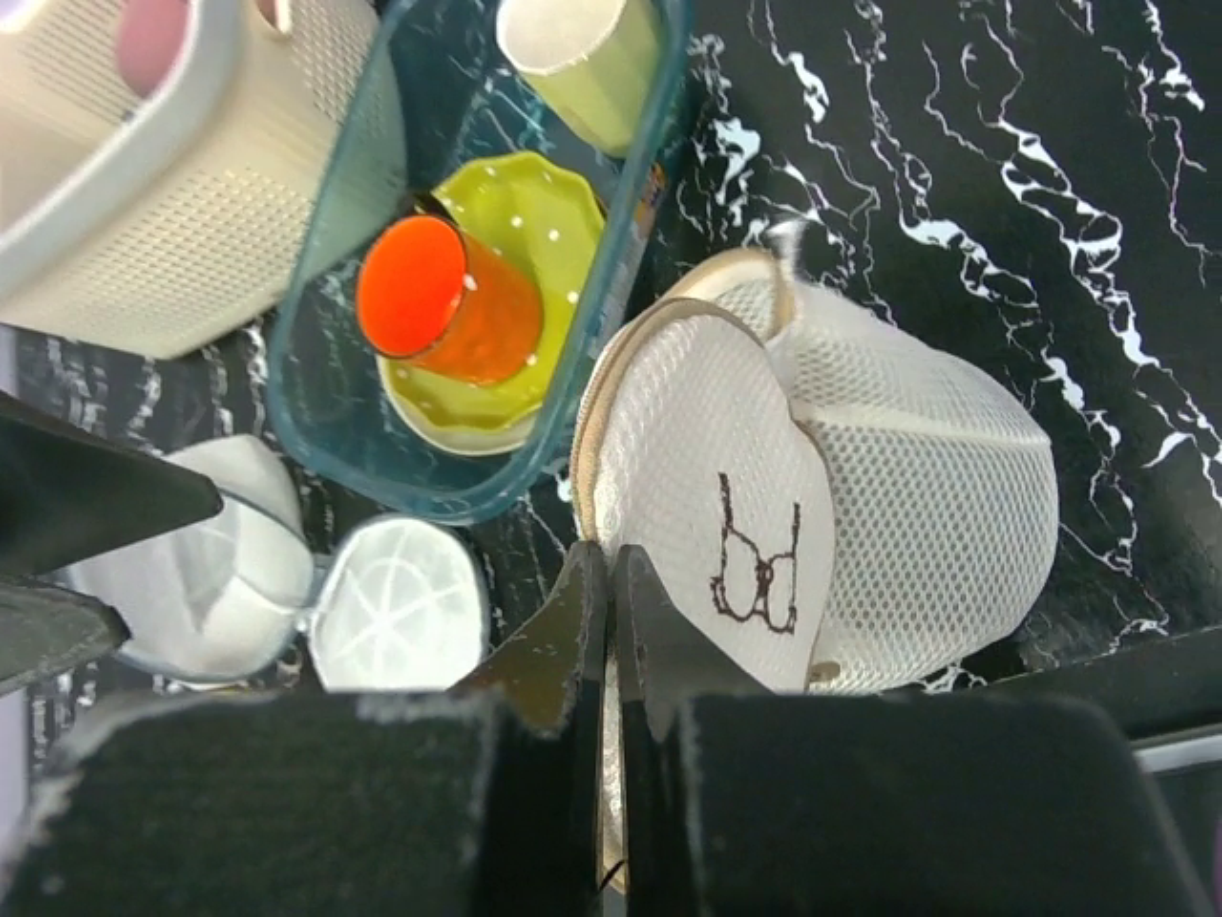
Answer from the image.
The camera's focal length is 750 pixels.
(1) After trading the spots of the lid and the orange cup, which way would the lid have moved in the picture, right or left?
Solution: Left
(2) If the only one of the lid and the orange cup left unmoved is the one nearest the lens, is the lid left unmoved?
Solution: Yes
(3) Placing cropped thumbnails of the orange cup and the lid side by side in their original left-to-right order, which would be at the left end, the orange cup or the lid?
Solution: The orange cup
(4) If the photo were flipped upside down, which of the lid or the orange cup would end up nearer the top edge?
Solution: The lid
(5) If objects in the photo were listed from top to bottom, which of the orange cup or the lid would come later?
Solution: The lid
